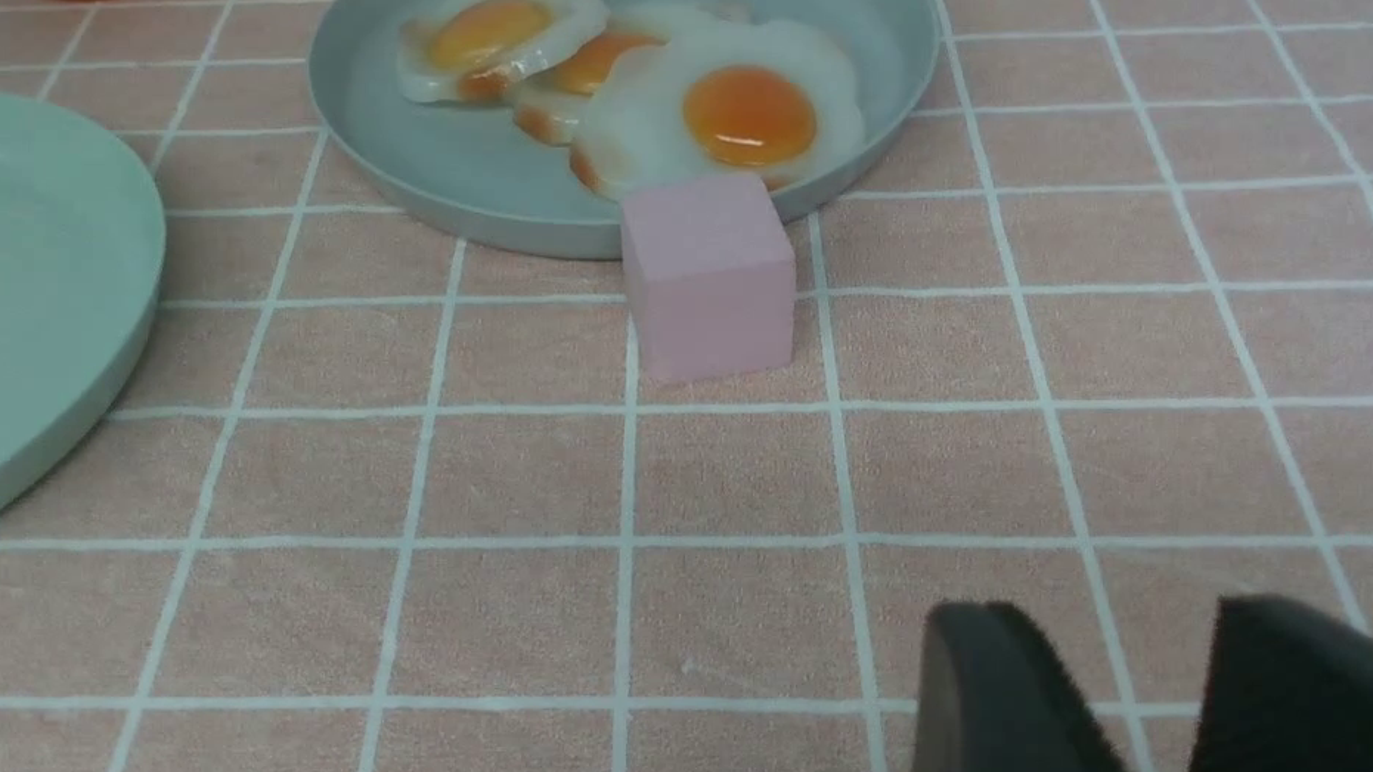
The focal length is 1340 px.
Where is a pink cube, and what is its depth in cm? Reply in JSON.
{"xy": [707, 253], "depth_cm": 30.1}
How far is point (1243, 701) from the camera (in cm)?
10.5
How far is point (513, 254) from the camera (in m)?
0.361
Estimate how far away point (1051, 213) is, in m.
0.355
